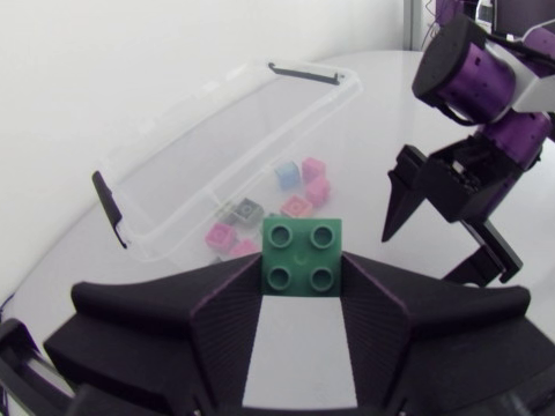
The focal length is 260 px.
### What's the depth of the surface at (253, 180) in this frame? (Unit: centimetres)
approx. 19.8 cm

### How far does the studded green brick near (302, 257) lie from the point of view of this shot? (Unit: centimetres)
approx. 9.9 cm

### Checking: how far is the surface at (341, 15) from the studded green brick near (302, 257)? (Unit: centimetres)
approx. 96.8 cm

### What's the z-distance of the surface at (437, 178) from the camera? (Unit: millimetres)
approx. 139 mm

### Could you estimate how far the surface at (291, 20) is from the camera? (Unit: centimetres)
approx. 62.0 cm

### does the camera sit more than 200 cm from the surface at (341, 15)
no

